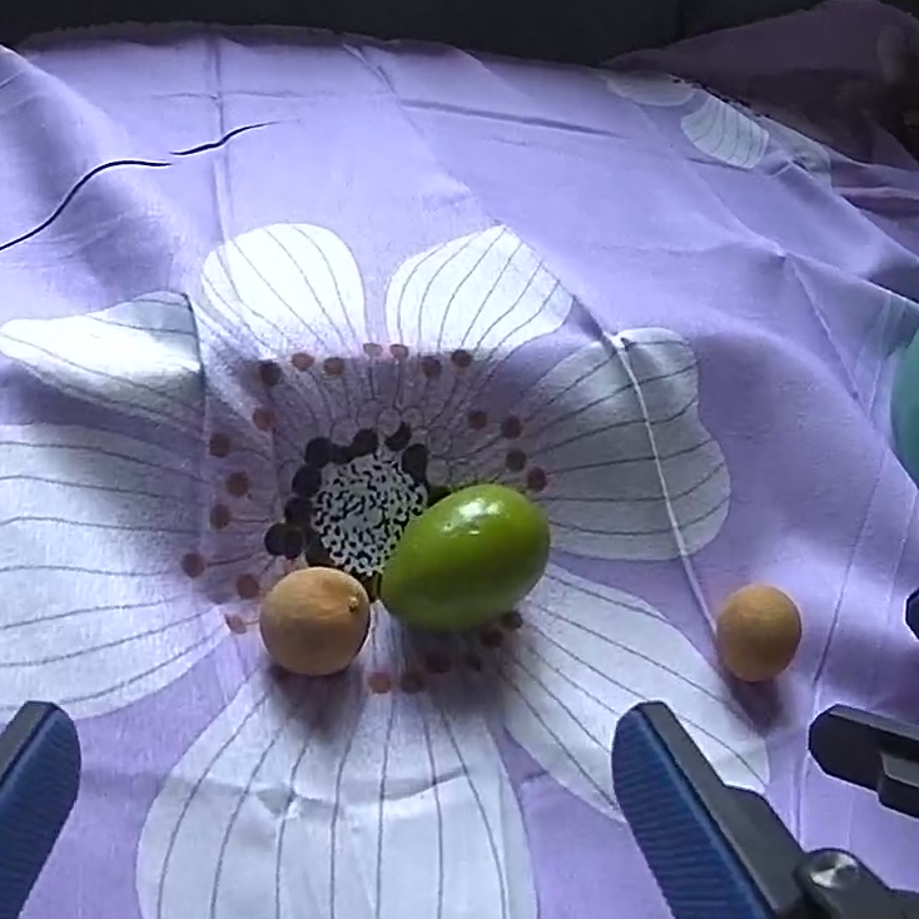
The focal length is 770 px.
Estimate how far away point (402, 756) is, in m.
0.18
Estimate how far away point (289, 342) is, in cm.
21.0
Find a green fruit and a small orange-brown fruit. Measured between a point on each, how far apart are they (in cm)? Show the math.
Green fruit: pixel (468, 555), depth: about 18.3 cm
Small orange-brown fruit: pixel (308, 624), depth: about 17.2 cm
Difference across the image: about 4.1 cm
Depth difference = 18.3 - 17.2 = 1.1 cm
Distance = sqrt(difference across the image^2 + depth difference^2) = sqrt(4.1^2 + 1.1^2) = 4.2 cm
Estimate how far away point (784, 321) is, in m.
0.30
